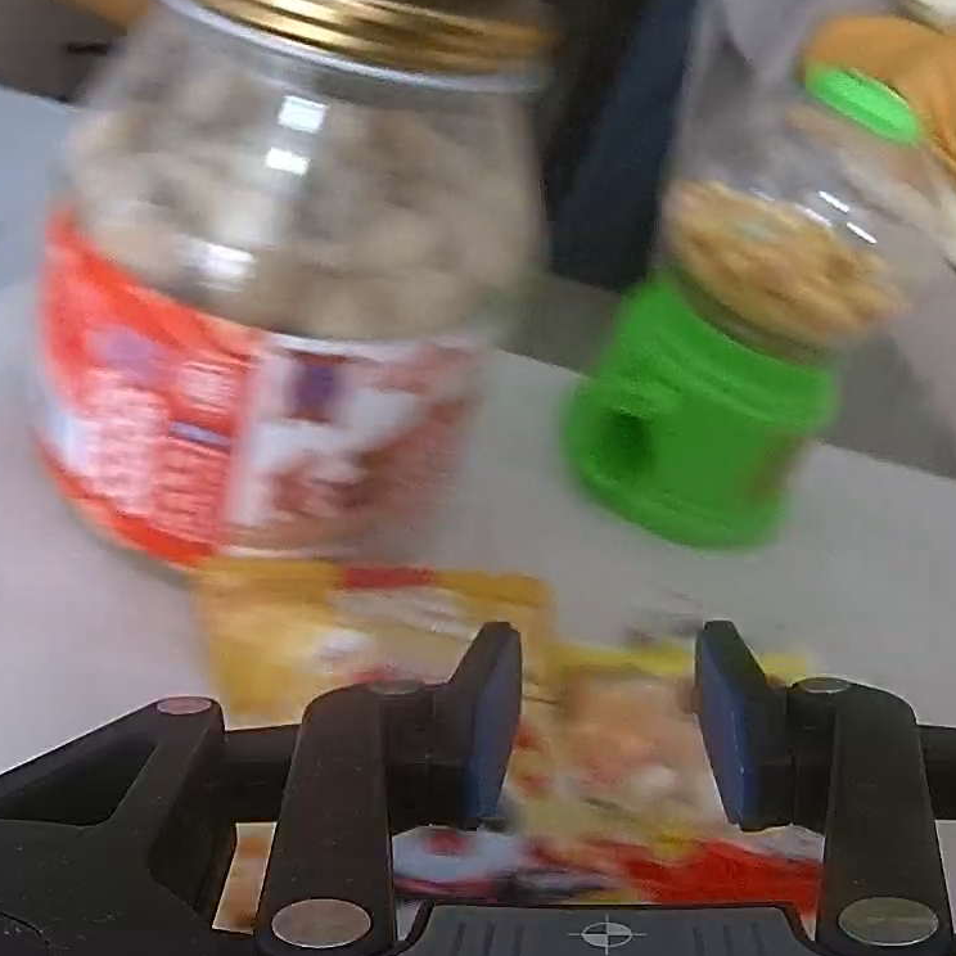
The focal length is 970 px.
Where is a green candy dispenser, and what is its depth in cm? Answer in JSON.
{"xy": [796, 233], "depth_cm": 25.9}
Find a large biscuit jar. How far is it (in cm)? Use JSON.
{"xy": [296, 221], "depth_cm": 17.5}
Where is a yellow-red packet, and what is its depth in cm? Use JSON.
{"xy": [296, 632], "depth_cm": 18.7}
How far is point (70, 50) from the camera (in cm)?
156.7
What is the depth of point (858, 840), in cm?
7.1
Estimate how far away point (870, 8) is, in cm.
113.2
